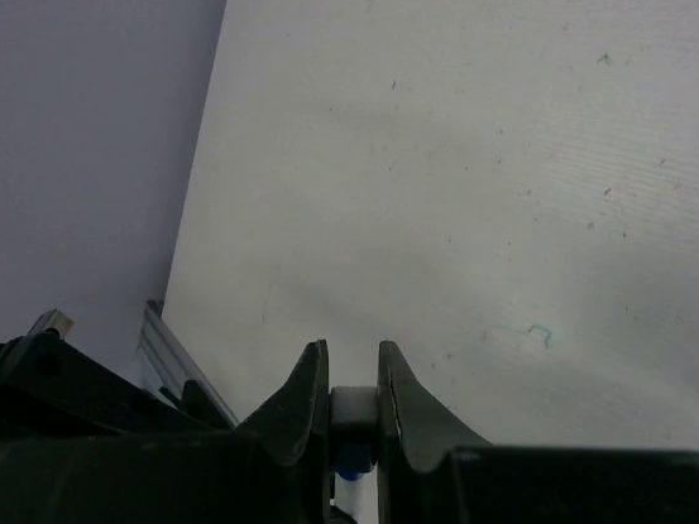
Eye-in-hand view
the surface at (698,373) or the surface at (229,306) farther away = the surface at (229,306)
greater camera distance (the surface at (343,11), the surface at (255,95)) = the surface at (255,95)
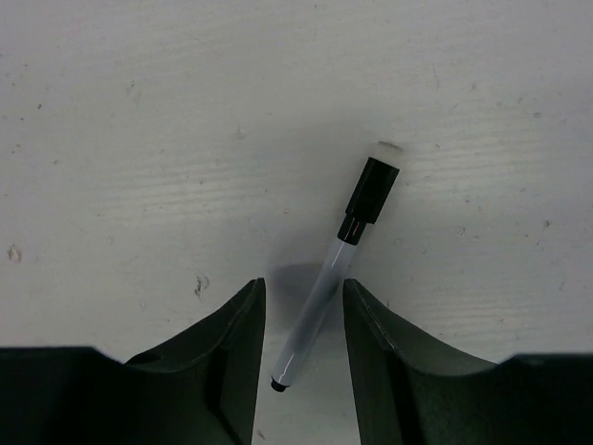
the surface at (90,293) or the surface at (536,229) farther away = the surface at (90,293)
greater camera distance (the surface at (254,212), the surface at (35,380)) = the surface at (254,212)
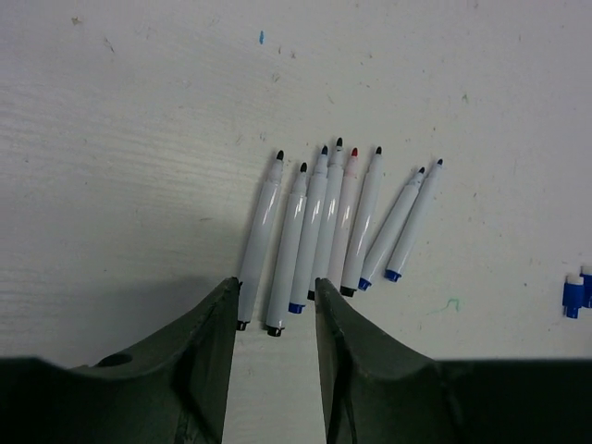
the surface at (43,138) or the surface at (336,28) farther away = the surface at (336,28)
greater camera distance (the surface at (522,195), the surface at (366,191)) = the surface at (522,195)
